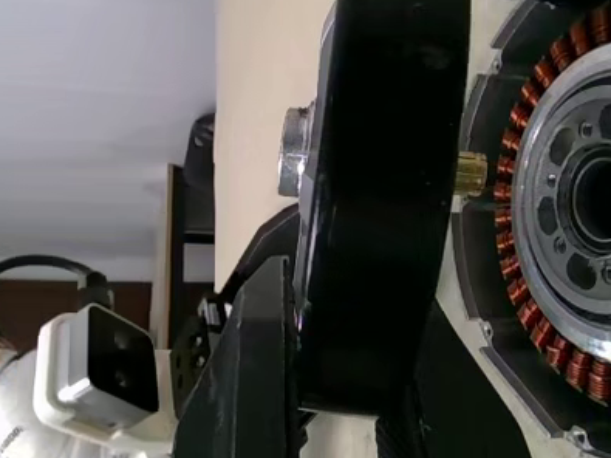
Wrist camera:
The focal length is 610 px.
### What is the true 3D distance from point (x=608, y=44) to point (x=540, y=426)? Report lengths in centimeters.
9.0cm

### What is the true 3D distance from point (x=449, y=406) to point (x=450, y=434)? Report lengths in centimeters.
0.4cm

### What is the true 3D distance from point (x=593, y=437) to point (x=423, y=56)? Report lengths in centimeters.
11.1cm

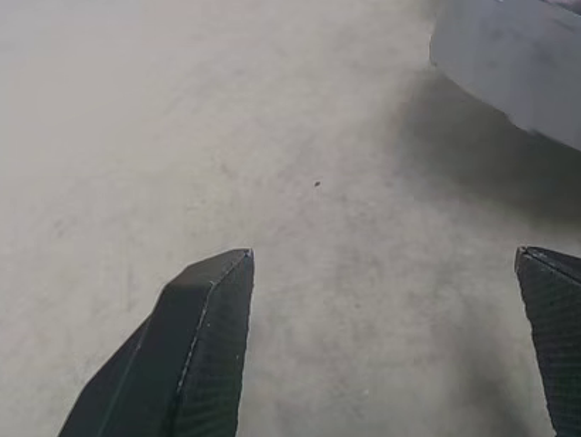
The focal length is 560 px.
### What is the true 3D distance from point (x=354, y=168) to point (x=211, y=163)? Report lengths in centimeters.
4.6cm

### What is the true 3D distance from point (x=422, y=109) to point (x=561, y=352)? Report lengths in centimeters.
10.3cm

### What is the true 3D distance from point (x=516, y=90) to point (x=502, y=85)? Report lengths in centimeters.
0.4cm

